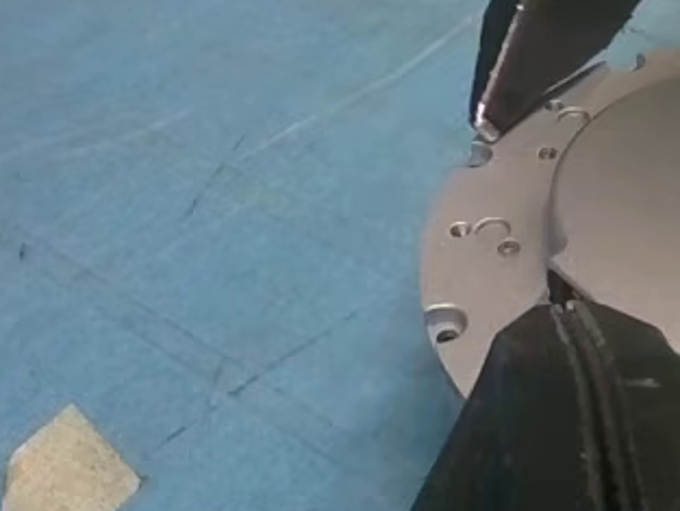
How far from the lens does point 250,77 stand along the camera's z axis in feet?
0.753

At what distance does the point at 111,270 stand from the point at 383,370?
0.216 ft

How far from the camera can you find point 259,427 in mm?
150

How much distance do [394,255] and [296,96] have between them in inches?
2.56

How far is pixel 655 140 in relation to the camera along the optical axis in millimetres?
119

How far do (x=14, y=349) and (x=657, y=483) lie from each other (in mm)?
142

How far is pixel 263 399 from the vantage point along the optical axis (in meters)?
0.155

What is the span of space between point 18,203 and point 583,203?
0.142m

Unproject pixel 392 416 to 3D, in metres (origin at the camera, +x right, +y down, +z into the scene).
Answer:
(0.009, 0.027, 0.147)

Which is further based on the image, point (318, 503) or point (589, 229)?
point (318, 503)

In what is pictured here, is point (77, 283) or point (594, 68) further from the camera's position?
point (77, 283)

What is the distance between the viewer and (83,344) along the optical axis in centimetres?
17.3

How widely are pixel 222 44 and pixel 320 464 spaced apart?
0.141 meters

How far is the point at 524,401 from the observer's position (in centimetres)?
7.3

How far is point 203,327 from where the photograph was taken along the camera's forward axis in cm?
17.0

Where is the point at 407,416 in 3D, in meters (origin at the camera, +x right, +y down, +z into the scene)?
(0.012, 0.027, 0.146)

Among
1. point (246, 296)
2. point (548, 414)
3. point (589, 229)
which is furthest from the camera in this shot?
point (246, 296)

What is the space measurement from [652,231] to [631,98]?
0.027 m

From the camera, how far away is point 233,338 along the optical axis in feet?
0.546

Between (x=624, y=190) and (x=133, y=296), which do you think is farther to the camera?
(x=133, y=296)

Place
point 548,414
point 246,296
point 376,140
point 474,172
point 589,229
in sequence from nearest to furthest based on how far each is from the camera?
1. point 548,414
2. point 589,229
3. point 474,172
4. point 246,296
5. point 376,140

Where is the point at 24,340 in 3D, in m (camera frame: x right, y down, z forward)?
(-0.060, 0.017, 0.177)

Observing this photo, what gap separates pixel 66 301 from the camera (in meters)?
0.182
